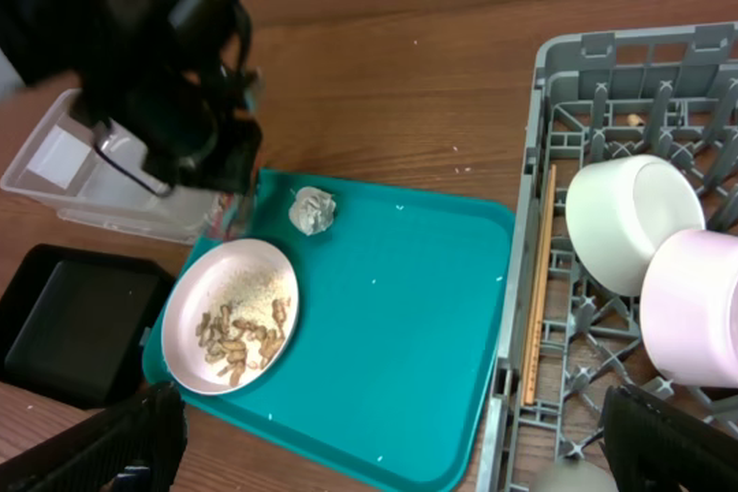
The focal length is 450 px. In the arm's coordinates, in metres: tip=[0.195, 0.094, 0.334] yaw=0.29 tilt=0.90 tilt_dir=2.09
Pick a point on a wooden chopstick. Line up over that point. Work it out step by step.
Wooden chopstick: at (544, 237)
Where the gripper would land: (494, 436)
Gap right in the image ≈ 0.058 m
Gap up in the image ≈ 0.183 m
Image right, in the arm's axes = (cos(yaw), sin(yaw)) = (cos(0.29), sin(0.29)) = (0.958, 0.286)
Image up, in the arm's axes = (-sin(yaw), cos(yaw)) = (-0.286, 0.958)
Move = gap right × image right + gap up × image up = 0.058 × (0.958, 0.286) + 0.183 × (-0.286, 0.958) = (0.003, 0.192) m
New position = tip + move = (0.195, 0.094) + (0.003, 0.192) = (0.198, 0.286) m
Length of the move = √(0.003² + 0.192²) = 0.192 m
Lined up already (within 0.02 m)? 0.192 ≥ 0.02, so no
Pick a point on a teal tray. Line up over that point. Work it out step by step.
Teal tray: at (368, 397)
Where the gripper would land: (494, 436)
Gap right in the image ≈ -0.130 m
Gap up in the image ≈ 0.040 m
Image right, in the arm's axes = (cos(yaw), sin(yaw)) = (cos(0.29), sin(0.29)) = (0.958, 0.286)
Image up, in the arm's axes = (-sin(yaw), cos(yaw)) = (-0.286, 0.958)
Move = gap right × image right + gap up × image up = -0.130 × (0.958, 0.286) + 0.040 × (-0.286, 0.958) = (-0.136, 0.001) m
New position = tip + move = (0.195, 0.094) + (-0.136, 0.001) = (0.059, 0.095) m
Length of the move = √((-0.136)² + 0.001²) = 0.136 m
Lined up already (within 0.02 m)? 0.136 ≥ 0.02, so no
